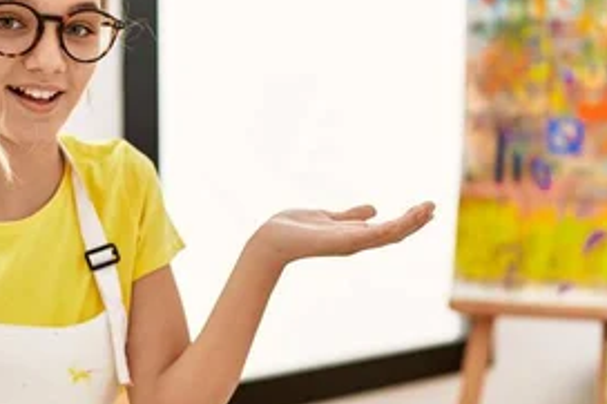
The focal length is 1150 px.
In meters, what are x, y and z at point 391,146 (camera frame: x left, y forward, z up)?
(-0.21, 2.83, 0.14)

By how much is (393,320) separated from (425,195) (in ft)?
1.08

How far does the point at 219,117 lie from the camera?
2454 mm

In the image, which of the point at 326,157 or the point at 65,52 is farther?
the point at 326,157

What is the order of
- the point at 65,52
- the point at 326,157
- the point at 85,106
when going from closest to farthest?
the point at 65,52, the point at 85,106, the point at 326,157

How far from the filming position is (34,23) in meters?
1.31

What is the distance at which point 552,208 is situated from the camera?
229cm

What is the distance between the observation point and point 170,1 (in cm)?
233

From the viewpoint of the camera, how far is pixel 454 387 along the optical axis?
295 cm

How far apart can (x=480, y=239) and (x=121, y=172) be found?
98 cm

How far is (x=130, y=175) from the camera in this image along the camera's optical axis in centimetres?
156

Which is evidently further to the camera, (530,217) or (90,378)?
(530,217)

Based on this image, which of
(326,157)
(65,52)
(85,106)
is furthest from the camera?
(326,157)

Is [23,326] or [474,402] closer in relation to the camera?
[23,326]

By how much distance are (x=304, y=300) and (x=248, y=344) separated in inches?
48.7

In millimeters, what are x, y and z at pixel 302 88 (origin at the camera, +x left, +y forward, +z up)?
(3, 2609, 255)

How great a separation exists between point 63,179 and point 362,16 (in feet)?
4.49

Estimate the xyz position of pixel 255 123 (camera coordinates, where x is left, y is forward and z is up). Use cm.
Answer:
(11, 253, 17)

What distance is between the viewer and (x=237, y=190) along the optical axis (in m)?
2.51

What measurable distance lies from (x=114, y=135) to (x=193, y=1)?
352mm

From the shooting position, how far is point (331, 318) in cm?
274

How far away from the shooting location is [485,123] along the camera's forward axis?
2324mm

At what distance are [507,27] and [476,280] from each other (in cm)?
50
